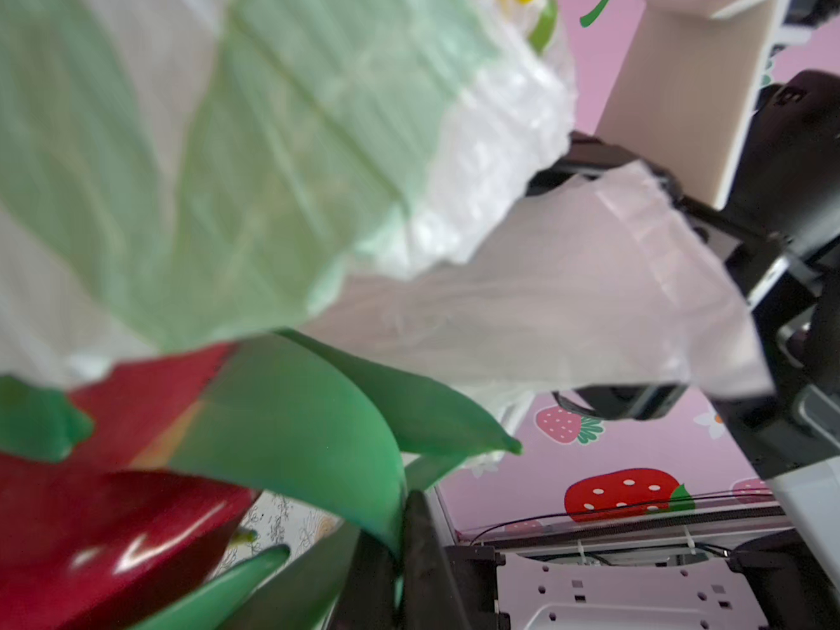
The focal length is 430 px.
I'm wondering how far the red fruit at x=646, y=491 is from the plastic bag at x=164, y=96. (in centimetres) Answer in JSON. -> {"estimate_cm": 80.6}
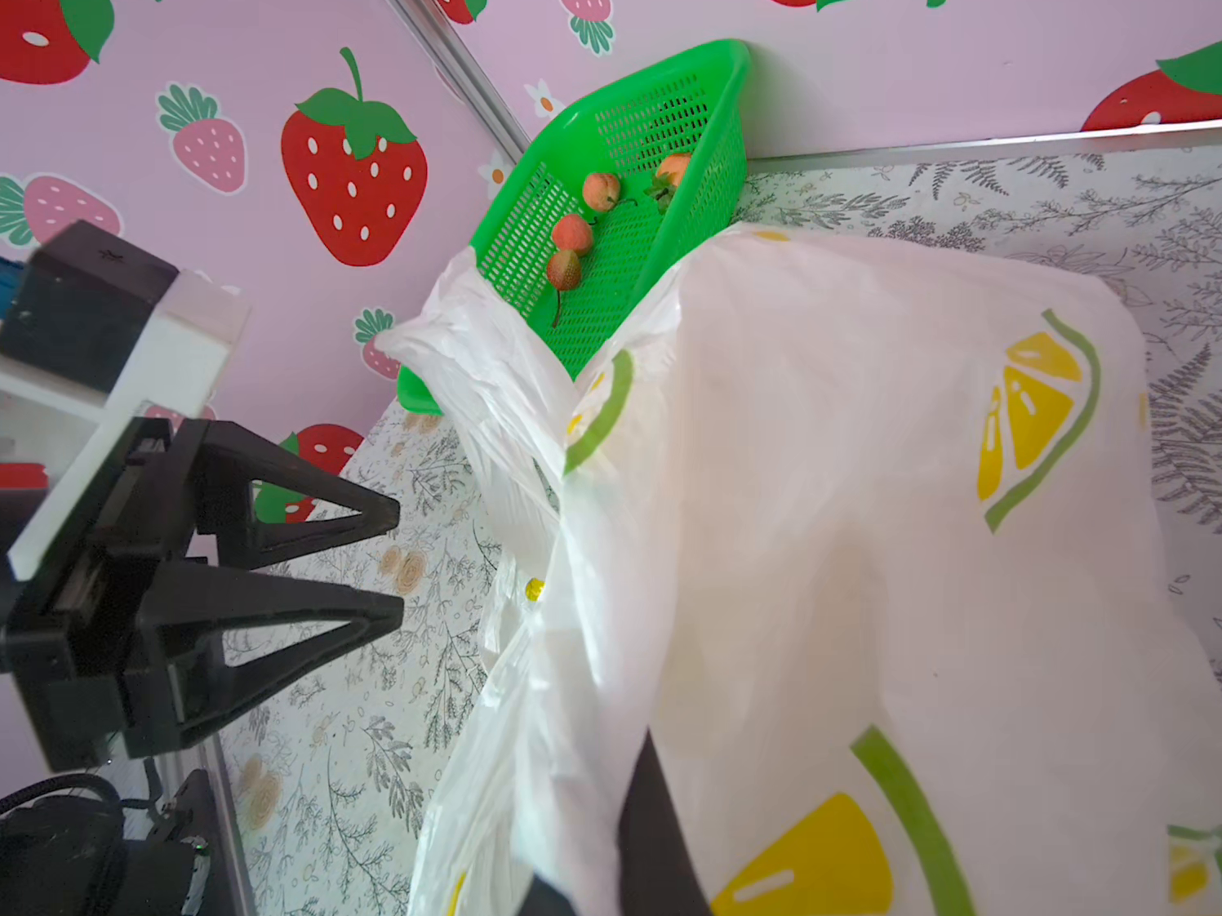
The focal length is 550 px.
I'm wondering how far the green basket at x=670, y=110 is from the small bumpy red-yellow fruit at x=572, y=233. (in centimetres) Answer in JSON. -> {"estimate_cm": 14.9}
